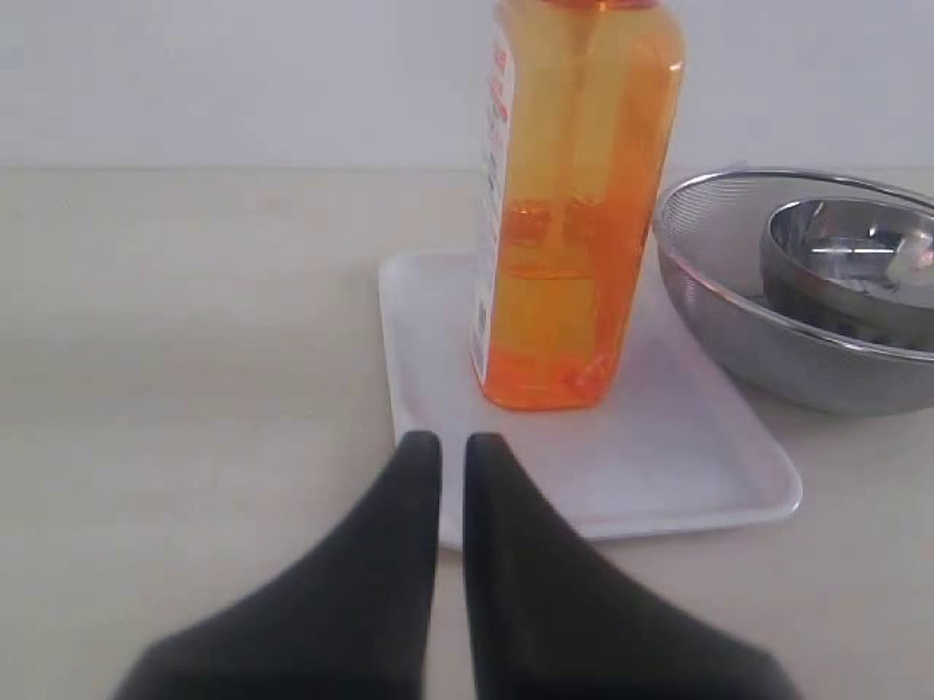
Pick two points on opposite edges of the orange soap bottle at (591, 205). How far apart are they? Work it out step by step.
Real size ~ 7.6 cm
Endpoints: (488, 197), (652, 211)
Size in the image = sqrt((652 - 488)**2 + (211 - 197)**2) = 165 px
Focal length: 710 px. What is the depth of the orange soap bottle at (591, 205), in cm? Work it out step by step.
Depth = focal length * real size / size in the image = 710 * 7.6 / 165 = 32.7 cm
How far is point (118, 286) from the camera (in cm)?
49.1
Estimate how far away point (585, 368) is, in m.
0.384
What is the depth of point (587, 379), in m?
0.389
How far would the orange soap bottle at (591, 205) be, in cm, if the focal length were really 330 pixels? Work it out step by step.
Depth = focal length * real size / size in the image = 330 * 7.6 / 165 = 15.2 cm
